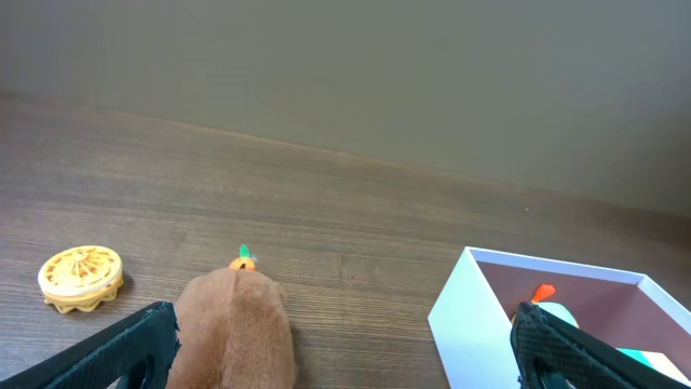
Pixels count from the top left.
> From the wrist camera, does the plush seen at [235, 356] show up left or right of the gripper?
Confirmed: left.
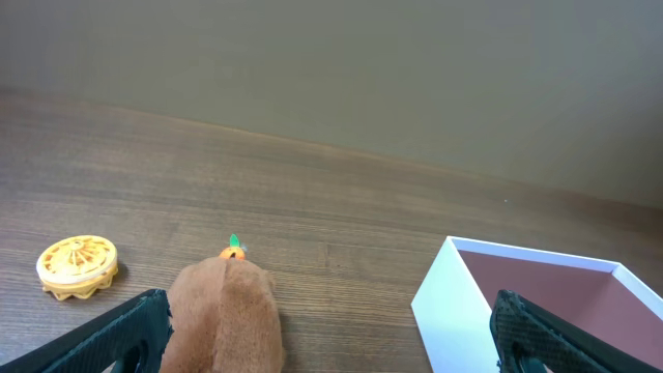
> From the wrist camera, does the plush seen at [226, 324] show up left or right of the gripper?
Confirmed: left.
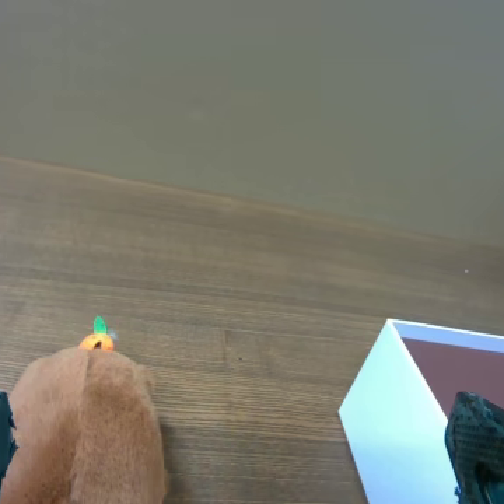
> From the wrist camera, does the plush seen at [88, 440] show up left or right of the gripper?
Confirmed: left.
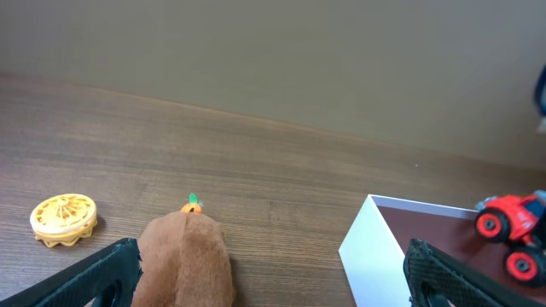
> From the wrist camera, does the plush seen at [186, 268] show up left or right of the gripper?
Confirmed: left.
